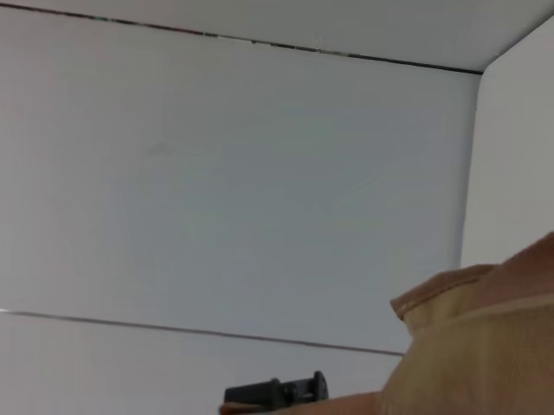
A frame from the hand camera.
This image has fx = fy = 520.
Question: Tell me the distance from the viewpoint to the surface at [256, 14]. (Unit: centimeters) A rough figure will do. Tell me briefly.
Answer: Relative to the camera, the surface at [256, 14] sits at a depth of 62 cm.

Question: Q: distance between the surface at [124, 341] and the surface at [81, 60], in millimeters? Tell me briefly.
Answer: Measured point to point, the surface at [124, 341] and the surface at [81, 60] are 367 mm apart.

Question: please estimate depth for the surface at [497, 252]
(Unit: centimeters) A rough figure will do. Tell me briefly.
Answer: The depth of the surface at [497, 252] is 64 cm.

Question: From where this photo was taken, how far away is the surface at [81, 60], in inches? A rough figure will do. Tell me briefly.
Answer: In this image, the depth of the surface at [81, 60] is roughly 27 in.

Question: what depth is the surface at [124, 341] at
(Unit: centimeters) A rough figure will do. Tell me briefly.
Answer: The distance from the camera to the surface at [124, 341] is 66 cm.

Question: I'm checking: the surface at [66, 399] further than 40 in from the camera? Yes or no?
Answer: No

